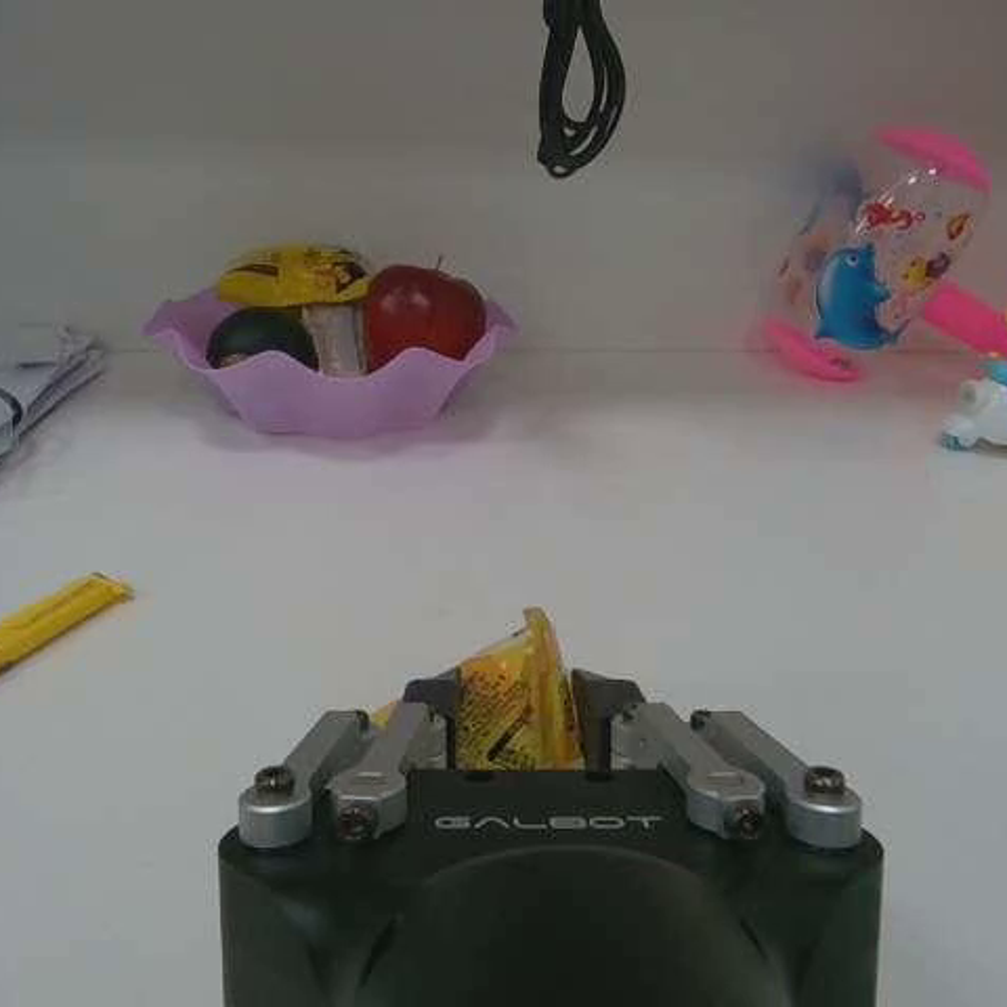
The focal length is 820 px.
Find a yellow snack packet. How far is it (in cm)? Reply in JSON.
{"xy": [286, 273], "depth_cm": 49.9}
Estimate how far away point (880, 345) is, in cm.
57.4
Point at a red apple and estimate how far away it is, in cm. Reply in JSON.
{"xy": [416, 305], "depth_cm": 47.8}
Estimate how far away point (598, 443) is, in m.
0.484
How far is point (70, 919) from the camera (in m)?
0.202
